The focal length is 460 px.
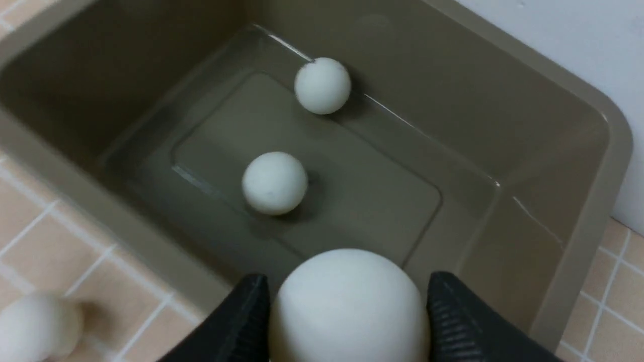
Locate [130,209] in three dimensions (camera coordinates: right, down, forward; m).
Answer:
(-0.090, 0.009, 0.203)

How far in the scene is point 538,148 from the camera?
313 millimetres

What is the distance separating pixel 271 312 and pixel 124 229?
0.391 ft

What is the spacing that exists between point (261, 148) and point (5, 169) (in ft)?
0.53

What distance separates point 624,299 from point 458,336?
301 mm

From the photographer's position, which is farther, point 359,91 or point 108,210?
point 359,91

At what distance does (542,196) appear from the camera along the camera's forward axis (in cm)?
29.3

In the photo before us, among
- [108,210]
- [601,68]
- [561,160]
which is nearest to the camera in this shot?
[108,210]

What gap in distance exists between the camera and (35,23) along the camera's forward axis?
23.8 cm

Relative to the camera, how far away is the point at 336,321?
3.75 inches

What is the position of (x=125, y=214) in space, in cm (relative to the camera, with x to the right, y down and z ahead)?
(-9.1, 1.1, 20.1)

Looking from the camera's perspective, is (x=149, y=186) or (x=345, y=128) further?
(x=345, y=128)

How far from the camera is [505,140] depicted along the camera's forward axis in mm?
324

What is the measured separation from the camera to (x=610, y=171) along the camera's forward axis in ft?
0.85

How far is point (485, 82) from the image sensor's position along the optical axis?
30.3 centimetres

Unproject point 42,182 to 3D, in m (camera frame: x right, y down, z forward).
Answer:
(-0.130, -0.003, 0.206)

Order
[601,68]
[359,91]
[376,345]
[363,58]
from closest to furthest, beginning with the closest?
[376,345] → [601,68] → [363,58] → [359,91]

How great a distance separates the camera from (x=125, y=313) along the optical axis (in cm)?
26.8

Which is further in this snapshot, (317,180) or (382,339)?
(317,180)

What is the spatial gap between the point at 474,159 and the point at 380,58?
0.10 meters

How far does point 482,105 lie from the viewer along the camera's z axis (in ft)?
1.03

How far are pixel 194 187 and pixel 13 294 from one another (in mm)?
118
